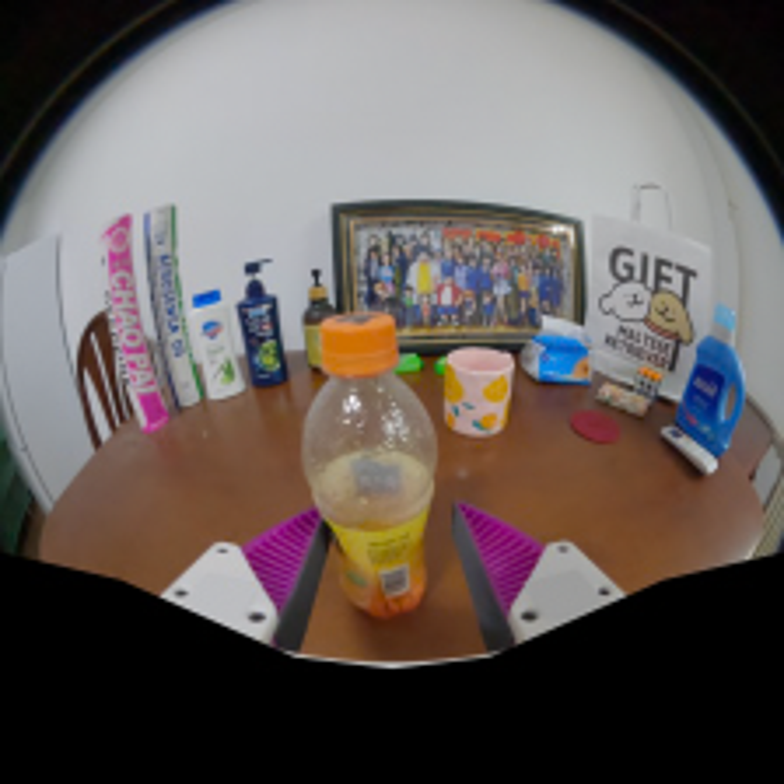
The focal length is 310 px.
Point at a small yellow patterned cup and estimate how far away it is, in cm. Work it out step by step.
Pixel: (481, 390)
Edge pixels: (446, 392), (509, 392)
Size in the image = 509 - 446 = 63 px
True size ≈ 8.2 cm
Distance from the camera = focal length · true size / size in the image = 310 · 8.2 / 63 = 40.3 cm
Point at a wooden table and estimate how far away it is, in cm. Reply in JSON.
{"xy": [194, 474], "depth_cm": 33.6}
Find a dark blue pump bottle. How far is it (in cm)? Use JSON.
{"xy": [264, 330], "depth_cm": 52.0}
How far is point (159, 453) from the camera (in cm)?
37.1
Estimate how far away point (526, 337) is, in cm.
67.8
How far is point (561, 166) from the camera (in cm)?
55.6
